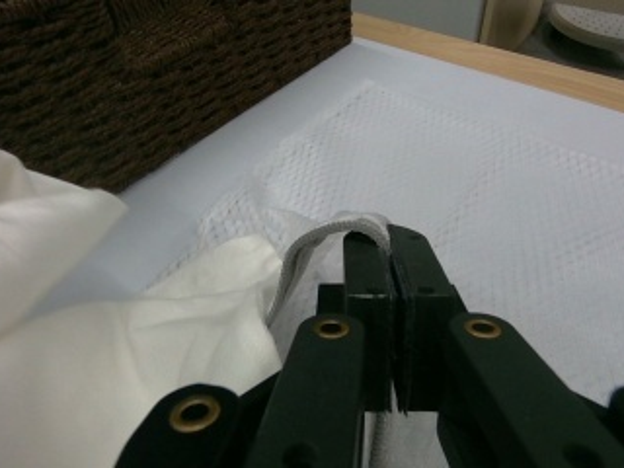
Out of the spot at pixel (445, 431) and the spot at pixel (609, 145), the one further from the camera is the spot at pixel (609, 145).
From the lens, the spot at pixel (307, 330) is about 7.0 cm away.
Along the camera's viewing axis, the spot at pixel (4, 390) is 18.1 cm out.
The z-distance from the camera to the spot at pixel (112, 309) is 21.2 cm.
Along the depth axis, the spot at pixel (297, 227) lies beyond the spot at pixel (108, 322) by 4.9 cm.
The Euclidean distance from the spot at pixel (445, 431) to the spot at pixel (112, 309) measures 18.4 cm.
